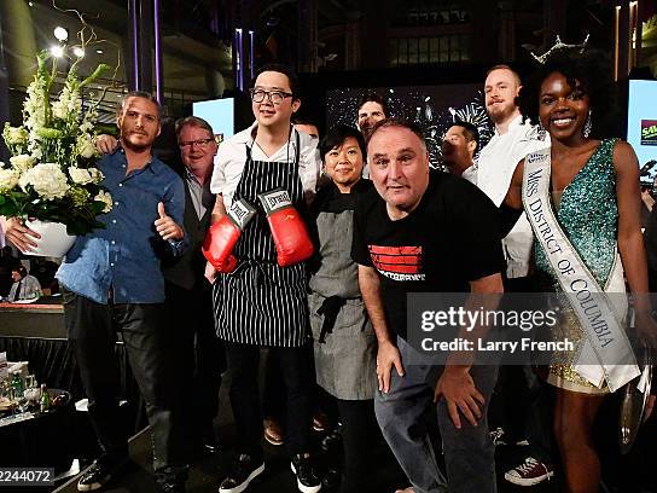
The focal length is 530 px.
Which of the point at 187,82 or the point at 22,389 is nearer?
the point at 22,389

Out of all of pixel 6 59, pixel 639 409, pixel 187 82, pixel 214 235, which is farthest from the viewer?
pixel 187 82

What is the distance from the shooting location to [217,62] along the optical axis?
1281cm

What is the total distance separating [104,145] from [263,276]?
2.95ft

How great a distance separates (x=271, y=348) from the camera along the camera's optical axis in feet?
7.58

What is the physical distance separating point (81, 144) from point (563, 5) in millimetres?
9941

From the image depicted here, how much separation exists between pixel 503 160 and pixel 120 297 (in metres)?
1.80

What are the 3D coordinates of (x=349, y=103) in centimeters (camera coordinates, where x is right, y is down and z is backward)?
(35, -235, -874)

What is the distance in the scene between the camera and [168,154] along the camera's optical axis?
2.81 meters

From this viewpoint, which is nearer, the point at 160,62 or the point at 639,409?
the point at 639,409

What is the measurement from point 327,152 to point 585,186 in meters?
1.01

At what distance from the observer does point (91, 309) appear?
226 centimetres

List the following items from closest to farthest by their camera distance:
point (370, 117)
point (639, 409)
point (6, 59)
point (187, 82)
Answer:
point (639, 409) → point (370, 117) → point (6, 59) → point (187, 82)

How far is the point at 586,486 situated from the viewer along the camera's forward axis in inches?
68.8

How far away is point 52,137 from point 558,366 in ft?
6.65

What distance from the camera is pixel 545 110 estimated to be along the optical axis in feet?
5.76

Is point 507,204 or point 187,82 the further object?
point 187,82

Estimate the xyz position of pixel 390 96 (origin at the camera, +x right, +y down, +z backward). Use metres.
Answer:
(1.02, -2.46, -8.67)

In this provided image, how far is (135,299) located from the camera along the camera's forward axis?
2.23 meters

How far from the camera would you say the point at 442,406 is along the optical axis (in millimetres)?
1757

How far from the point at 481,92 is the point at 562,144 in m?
7.03

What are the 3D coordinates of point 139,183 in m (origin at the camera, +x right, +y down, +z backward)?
(-0.80, -0.27, -2.28)

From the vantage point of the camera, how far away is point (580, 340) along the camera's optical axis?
5.66 feet
